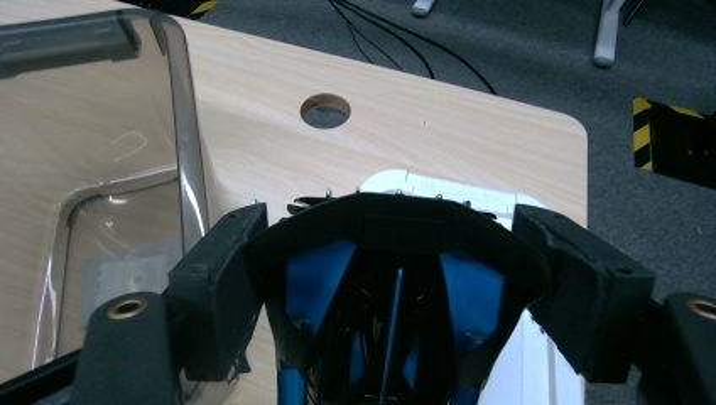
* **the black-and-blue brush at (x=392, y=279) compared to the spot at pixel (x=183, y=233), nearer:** the black-and-blue brush at (x=392, y=279)
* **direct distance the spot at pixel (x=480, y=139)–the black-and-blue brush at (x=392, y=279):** 30 centimetres
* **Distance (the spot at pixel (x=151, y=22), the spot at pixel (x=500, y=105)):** 31 centimetres
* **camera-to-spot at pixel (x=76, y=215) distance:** 29 centimetres
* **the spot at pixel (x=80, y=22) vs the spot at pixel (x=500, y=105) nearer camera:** the spot at pixel (x=80, y=22)
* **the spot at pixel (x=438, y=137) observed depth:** 35 centimetres
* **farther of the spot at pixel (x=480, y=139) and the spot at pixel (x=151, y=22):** the spot at pixel (x=480, y=139)
